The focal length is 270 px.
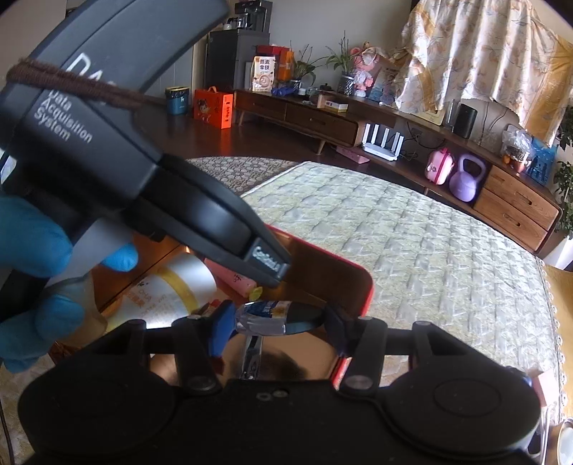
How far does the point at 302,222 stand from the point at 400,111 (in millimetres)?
1556

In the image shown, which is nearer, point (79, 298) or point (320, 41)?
point (79, 298)

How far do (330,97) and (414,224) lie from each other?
1.568m

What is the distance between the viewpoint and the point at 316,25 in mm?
1571

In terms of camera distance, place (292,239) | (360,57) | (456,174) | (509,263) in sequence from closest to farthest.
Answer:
(292,239) → (509,263) → (456,174) → (360,57)

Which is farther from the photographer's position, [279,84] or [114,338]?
[279,84]

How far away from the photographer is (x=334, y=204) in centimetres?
37.5

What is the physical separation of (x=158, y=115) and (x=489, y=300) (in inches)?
118.29

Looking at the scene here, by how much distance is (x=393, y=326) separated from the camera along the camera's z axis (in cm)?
22.4

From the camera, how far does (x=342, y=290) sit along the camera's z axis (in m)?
0.207

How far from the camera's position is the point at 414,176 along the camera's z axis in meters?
1.418

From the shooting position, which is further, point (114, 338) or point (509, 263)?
point (509, 263)

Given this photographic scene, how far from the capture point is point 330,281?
0.210 m

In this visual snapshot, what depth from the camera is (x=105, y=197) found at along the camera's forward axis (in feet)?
0.207

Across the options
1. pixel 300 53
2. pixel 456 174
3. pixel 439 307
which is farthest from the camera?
pixel 300 53

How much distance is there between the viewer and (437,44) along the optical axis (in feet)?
3.467

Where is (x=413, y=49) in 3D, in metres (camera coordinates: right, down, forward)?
(0.774, -1.149, 1.117)

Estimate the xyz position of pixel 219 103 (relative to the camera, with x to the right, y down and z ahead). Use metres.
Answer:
(-0.515, -1.172, 1.965)

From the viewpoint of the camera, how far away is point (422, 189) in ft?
5.201

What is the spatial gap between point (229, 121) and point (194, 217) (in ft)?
7.592

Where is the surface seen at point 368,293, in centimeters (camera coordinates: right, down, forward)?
(5.9, 3.3, 17.5)

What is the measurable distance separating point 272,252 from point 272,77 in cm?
229.3

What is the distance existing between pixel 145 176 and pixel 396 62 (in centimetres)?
188.5
